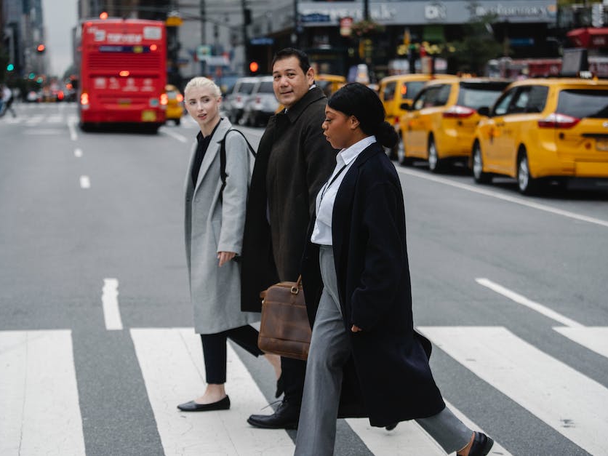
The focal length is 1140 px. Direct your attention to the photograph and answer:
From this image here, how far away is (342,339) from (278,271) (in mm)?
1154

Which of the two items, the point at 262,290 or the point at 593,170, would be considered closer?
the point at 262,290

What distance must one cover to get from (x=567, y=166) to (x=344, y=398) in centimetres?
1291

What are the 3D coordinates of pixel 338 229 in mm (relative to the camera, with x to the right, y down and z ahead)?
(130, 5, 4284)

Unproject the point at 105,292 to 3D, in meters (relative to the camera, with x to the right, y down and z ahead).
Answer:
(-1.66, 0.54, 9.52)

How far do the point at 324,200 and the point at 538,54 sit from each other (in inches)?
2638

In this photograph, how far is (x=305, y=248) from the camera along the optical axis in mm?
4582

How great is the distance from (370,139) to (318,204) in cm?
35

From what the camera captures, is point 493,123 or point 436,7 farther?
point 436,7

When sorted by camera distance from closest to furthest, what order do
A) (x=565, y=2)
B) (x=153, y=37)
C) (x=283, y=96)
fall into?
(x=283, y=96)
(x=153, y=37)
(x=565, y=2)

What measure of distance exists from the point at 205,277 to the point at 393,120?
67.3 feet

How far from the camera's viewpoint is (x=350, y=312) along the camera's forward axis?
422 centimetres

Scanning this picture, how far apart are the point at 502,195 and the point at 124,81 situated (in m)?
19.8

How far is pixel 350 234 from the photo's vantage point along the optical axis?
425 centimetres

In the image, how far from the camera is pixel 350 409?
15.1 ft

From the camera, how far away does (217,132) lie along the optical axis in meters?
5.90

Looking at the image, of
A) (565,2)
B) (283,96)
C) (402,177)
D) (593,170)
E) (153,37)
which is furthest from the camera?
(565,2)

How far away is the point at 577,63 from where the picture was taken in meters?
22.2

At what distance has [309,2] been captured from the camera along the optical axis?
6900 centimetres

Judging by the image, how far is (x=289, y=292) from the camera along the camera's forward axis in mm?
4891

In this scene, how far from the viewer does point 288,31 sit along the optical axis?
76697 mm

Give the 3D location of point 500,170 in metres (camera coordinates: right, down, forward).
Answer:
(3.25, -0.95, 18.84)

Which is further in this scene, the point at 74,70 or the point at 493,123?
the point at 74,70
